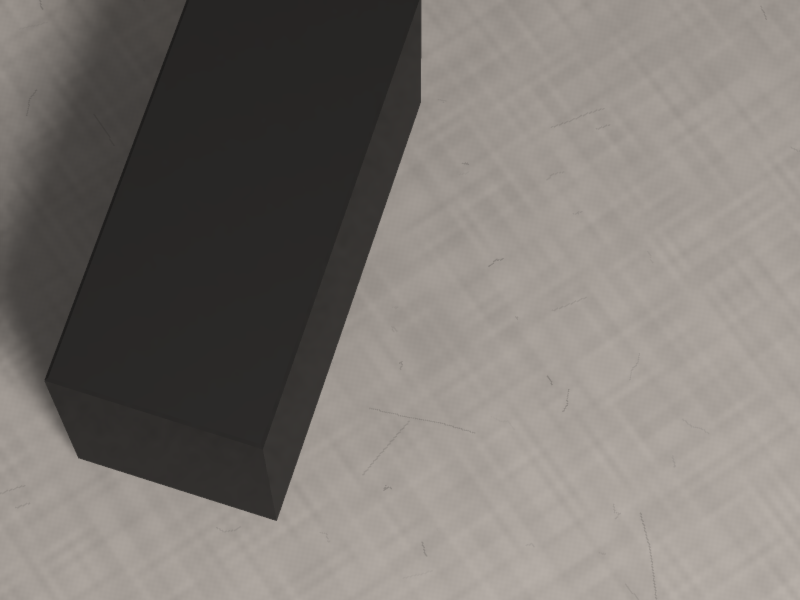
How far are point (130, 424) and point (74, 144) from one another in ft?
0.353

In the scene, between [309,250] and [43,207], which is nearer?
[309,250]

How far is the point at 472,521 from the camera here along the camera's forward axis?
0.728m

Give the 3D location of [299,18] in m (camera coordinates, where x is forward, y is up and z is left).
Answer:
(0.690, 0.066, 0.024)

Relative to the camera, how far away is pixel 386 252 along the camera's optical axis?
749mm

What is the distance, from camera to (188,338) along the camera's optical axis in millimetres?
666

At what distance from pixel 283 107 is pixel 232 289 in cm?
4.6

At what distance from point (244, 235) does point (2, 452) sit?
0.335 feet

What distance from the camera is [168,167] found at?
0.679m

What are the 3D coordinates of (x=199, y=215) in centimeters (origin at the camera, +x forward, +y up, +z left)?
(67.5, 1.9, 4.6)

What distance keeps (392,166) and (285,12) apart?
66mm

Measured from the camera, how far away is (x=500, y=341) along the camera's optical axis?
0.742m

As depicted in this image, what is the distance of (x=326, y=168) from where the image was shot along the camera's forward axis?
26.72 inches

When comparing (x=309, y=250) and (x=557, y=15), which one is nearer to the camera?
(x=309, y=250)

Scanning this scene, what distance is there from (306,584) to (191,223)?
10.3 cm

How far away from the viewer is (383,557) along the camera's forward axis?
0.725 meters

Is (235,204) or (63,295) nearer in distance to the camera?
(235,204)

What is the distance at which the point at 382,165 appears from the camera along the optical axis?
2.360 feet

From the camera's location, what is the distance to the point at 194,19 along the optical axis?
690 mm

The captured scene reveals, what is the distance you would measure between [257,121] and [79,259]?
3.47 inches

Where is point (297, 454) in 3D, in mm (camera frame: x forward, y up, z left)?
(728, -38, 25)
